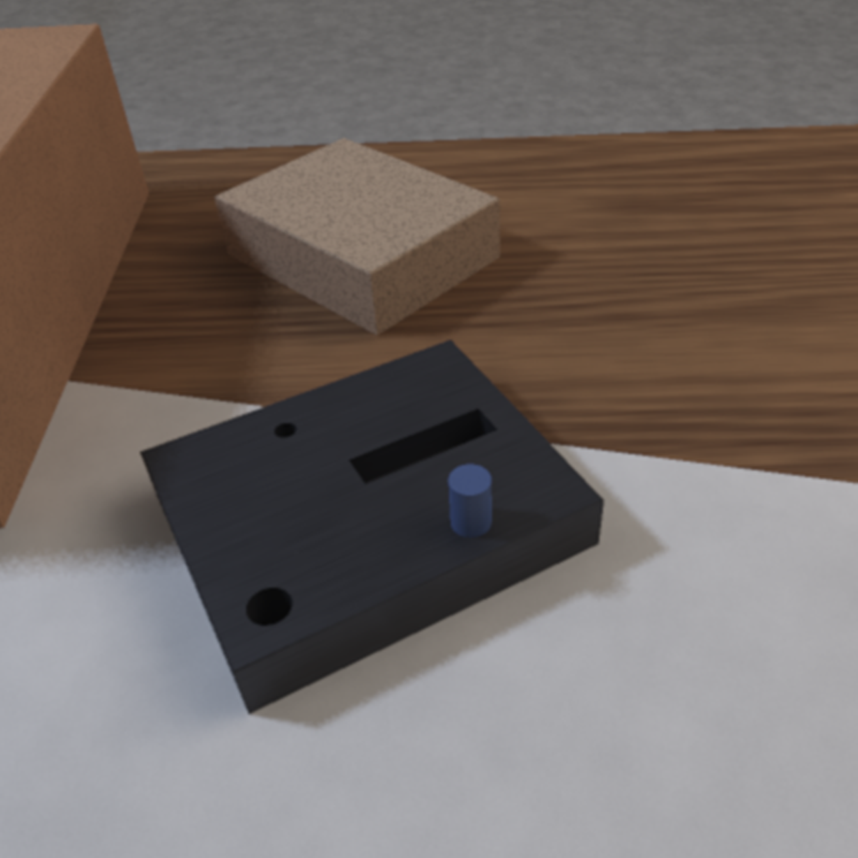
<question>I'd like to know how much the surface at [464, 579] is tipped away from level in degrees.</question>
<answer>90</answer>
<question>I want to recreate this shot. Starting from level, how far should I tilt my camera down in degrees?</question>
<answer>42</answer>
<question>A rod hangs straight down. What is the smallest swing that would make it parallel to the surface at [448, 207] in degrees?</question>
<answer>90</answer>
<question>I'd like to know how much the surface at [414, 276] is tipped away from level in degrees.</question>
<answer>90</answer>
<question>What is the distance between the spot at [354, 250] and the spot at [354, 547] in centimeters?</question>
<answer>15.4</answer>
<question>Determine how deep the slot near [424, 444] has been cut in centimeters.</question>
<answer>1.3</answer>
